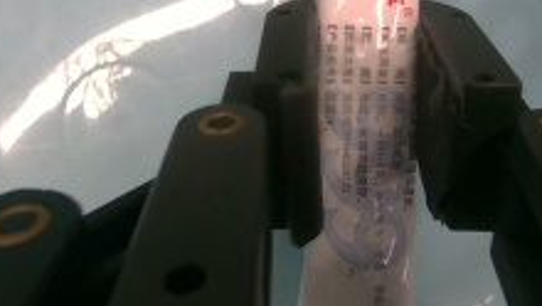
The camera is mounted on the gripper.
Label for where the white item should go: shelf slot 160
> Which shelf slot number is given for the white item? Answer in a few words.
Slot 160
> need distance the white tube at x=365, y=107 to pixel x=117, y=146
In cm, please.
Roughly 5.7 cm in a straight line.
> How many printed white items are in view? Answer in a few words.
Just one
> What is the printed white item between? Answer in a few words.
The black gripper jaws
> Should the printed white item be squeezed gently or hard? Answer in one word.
Gently
